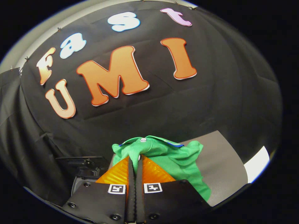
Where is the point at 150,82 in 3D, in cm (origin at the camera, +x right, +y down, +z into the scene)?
(0.6, -15.4, 43.1)

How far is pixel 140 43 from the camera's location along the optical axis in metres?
0.346

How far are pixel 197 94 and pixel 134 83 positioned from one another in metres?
0.323

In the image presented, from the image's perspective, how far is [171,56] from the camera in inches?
15.18

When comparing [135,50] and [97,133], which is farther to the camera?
[97,133]

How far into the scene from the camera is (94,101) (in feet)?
1.470

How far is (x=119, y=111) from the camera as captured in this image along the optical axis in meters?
0.480

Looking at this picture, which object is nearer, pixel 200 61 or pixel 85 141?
pixel 200 61

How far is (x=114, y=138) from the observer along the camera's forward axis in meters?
0.548

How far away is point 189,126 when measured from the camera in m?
0.546

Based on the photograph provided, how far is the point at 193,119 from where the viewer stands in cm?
52.8

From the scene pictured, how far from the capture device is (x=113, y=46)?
34.2 cm

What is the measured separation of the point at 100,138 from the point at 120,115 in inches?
9.40

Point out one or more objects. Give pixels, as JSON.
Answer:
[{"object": "grey counter", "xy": [224, 168]}, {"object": "green shirt", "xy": [172, 158]}]

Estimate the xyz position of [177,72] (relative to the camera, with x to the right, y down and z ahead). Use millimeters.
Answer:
(139, -211, 422)

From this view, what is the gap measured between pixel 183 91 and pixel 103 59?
1.344 ft

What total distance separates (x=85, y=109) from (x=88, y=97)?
8.3 cm
